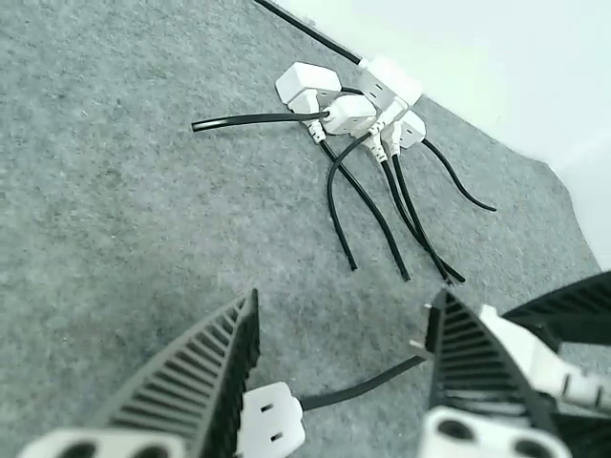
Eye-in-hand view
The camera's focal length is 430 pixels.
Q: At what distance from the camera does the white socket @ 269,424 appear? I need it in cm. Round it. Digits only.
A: 18
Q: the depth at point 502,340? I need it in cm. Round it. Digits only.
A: 12
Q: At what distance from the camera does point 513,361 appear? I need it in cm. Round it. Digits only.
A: 9
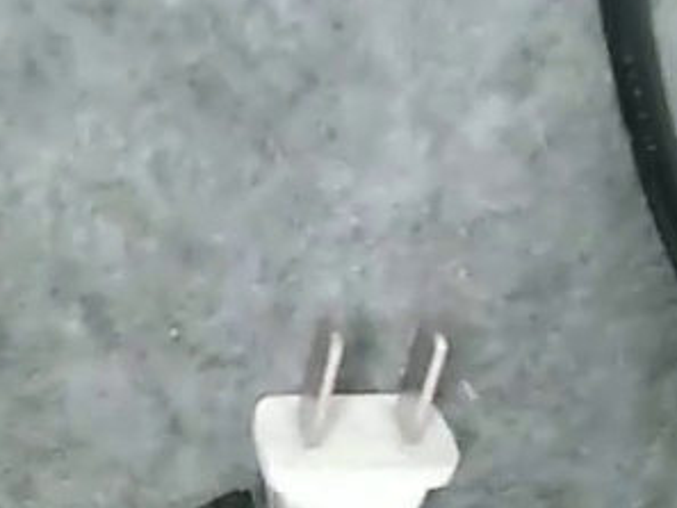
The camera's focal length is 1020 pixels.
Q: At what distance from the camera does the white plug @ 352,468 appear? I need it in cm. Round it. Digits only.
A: 12
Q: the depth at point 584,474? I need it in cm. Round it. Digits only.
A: 14
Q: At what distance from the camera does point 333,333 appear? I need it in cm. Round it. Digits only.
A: 13
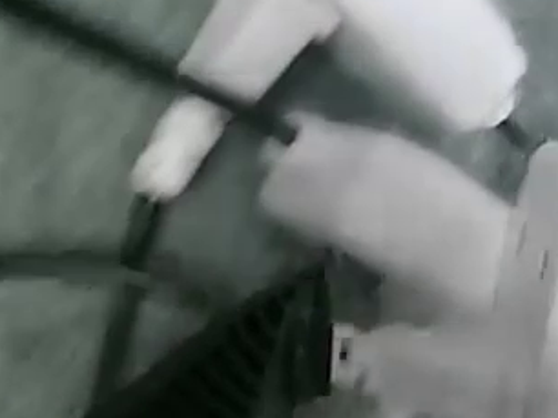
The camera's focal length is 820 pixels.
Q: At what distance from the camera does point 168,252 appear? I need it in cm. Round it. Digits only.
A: 15
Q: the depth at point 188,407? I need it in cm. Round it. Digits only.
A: 10
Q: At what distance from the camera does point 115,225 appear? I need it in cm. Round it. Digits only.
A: 14
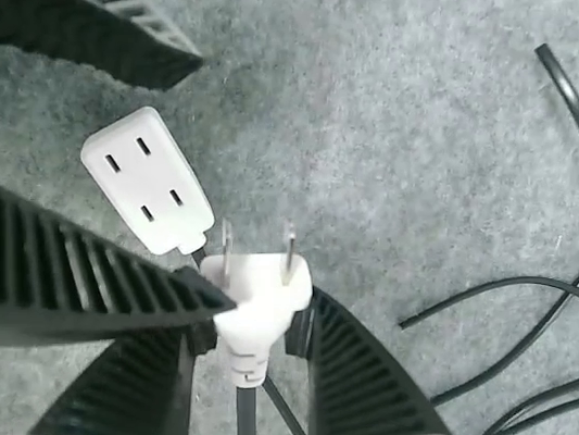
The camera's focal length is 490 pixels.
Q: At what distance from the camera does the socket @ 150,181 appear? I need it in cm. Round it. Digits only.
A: 18
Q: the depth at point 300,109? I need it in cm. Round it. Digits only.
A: 20
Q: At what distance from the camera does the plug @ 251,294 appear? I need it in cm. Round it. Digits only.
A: 11
